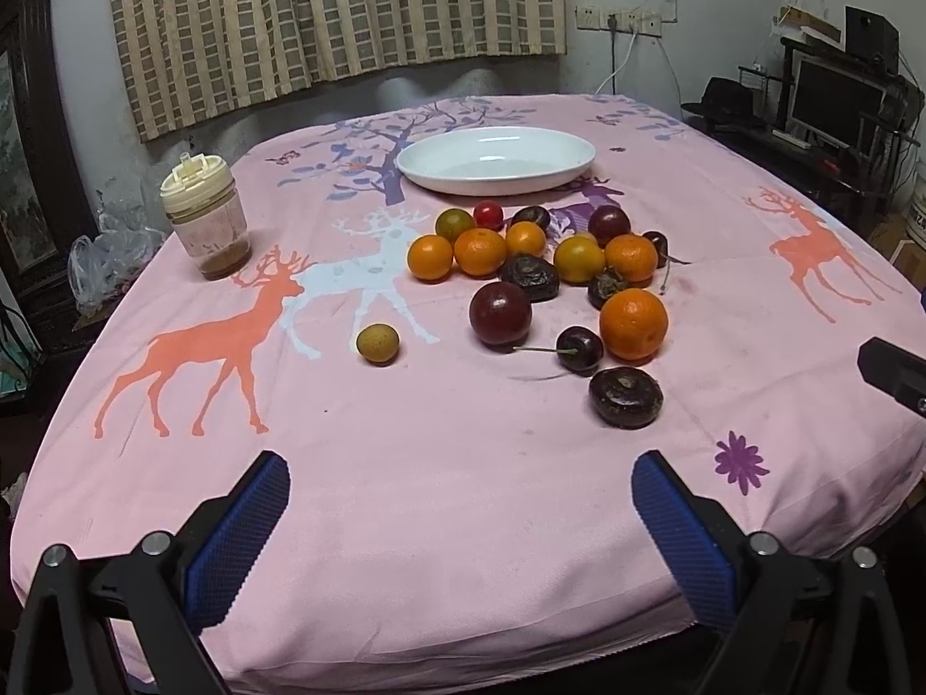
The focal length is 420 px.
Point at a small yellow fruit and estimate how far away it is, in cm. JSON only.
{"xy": [378, 342], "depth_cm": 26.8}
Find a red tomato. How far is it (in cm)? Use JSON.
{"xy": [488, 215], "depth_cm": 39.1}
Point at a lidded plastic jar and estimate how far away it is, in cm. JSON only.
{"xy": [205, 217], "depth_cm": 34.6}
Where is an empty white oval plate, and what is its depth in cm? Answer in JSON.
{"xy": [496, 160], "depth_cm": 54.5}
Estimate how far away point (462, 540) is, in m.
0.178
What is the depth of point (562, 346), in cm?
25.3
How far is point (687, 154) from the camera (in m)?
0.530
